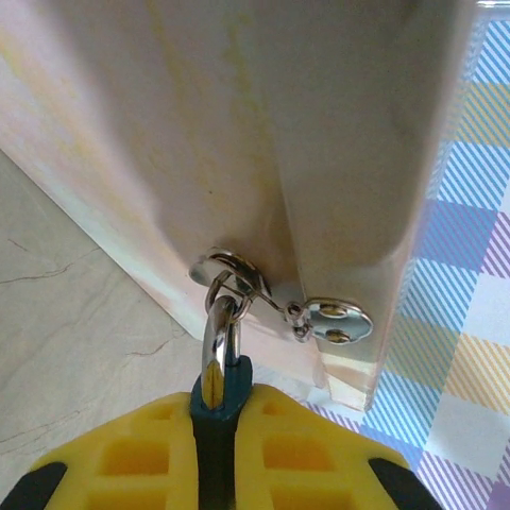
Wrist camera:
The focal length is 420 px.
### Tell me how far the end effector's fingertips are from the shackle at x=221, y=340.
2.4 cm

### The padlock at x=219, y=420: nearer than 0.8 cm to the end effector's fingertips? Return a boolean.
false

